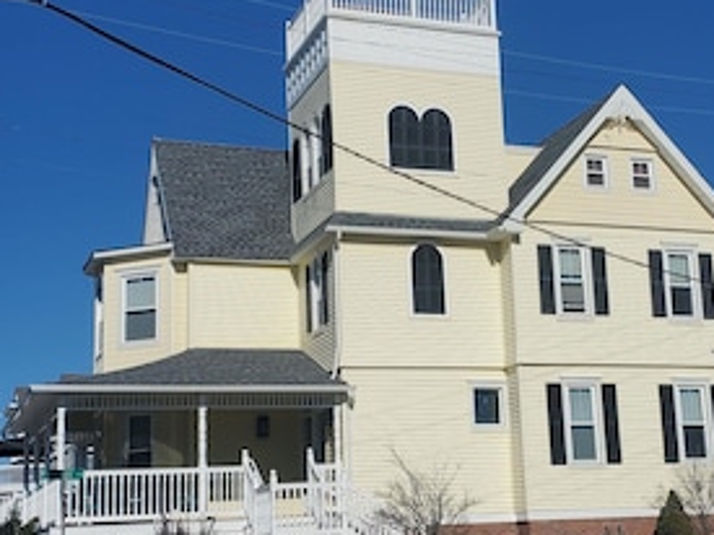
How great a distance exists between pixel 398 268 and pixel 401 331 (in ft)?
4.36

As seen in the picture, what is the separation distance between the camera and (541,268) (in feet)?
95.3

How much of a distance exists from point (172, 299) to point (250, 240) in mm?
2462

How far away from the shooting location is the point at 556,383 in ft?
93.6

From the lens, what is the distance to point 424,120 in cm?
2975

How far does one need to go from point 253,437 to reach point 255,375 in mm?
2899

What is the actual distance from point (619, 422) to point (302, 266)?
7.89 meters

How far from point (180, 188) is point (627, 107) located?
1054 centimetres

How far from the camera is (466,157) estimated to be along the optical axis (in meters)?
30.0

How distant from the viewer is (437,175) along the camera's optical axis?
29609mm

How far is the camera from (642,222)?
98.9 feet

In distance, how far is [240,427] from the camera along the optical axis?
29.6 meters

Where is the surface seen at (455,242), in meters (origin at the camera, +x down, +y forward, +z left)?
(-0.53, 28.99, -2.13)

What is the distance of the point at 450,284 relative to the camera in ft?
94.8

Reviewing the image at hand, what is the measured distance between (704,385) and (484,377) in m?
5.24

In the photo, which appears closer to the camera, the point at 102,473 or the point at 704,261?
the point at 102,473

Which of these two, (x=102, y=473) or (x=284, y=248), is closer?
(x=102, y=473)

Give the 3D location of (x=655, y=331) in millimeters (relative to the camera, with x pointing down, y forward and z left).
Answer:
(1416, 29656, -6648)

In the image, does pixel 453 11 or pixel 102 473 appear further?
pixel 453 11

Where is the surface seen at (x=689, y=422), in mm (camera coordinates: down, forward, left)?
(3439, 29552, -7390)

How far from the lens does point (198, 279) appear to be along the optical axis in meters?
30.0
